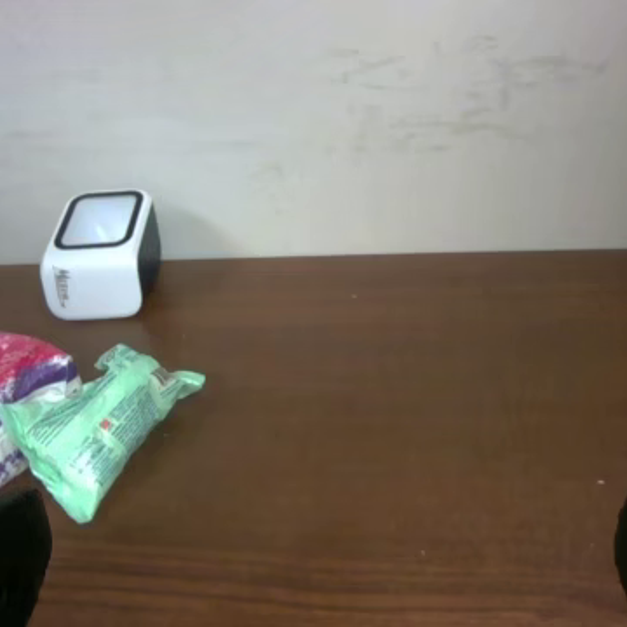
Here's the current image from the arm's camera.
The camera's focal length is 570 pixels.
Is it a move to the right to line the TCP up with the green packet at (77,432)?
no

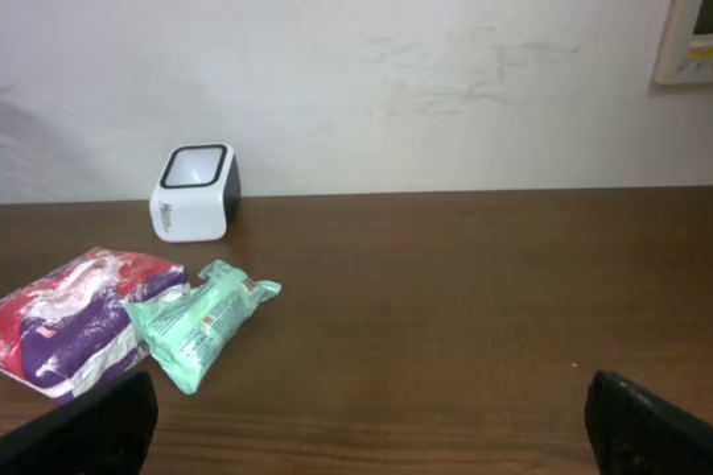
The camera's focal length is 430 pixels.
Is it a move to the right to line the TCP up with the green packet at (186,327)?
no

